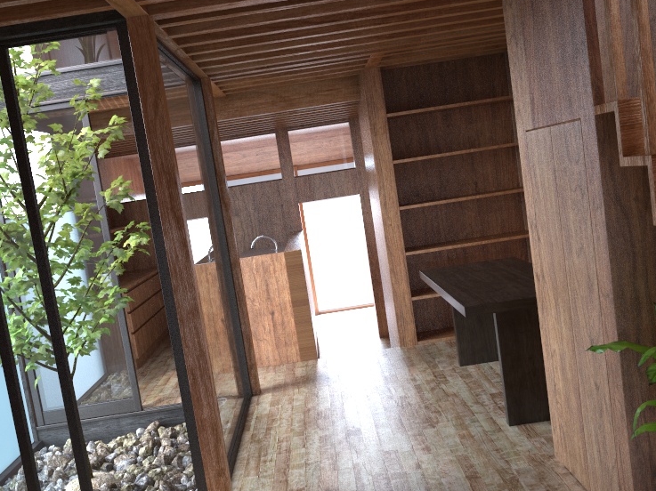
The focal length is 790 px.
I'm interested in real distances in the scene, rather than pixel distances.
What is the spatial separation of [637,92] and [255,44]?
2091 millimetres

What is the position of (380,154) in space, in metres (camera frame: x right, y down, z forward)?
(0.42, -0.74, 6.44)

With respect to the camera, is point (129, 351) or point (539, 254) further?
point (129, 351)

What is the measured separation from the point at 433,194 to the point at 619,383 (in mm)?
4174

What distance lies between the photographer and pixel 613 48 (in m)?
2.55

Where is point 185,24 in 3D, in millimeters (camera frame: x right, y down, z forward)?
(-709, -1099, 3962)

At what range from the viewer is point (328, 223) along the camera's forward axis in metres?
11.2

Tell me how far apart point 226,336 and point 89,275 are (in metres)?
1.30

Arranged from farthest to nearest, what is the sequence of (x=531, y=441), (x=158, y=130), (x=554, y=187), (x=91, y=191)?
(x=91, y=191) > (x=531, y=441) > (x=158, y=130) > (x=554, y=187)

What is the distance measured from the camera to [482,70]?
22.3 ft

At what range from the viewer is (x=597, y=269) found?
286cm

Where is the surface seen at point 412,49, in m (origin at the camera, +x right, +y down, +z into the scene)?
(0.61, -1.42, 5.78)

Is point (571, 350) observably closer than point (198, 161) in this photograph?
Yes

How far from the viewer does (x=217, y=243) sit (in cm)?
529

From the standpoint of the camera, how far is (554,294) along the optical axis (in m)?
3.43

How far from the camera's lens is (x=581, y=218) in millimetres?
2953

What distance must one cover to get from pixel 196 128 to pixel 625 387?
10.7 ft

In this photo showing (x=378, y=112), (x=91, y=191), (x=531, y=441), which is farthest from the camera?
(x=378, y=112)

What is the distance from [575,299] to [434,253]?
12.3 ft

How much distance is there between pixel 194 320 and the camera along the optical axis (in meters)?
3.57

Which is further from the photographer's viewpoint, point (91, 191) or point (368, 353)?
point (368, 353)

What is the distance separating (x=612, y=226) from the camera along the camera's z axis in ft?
8.93

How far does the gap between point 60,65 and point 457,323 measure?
3.33 metres
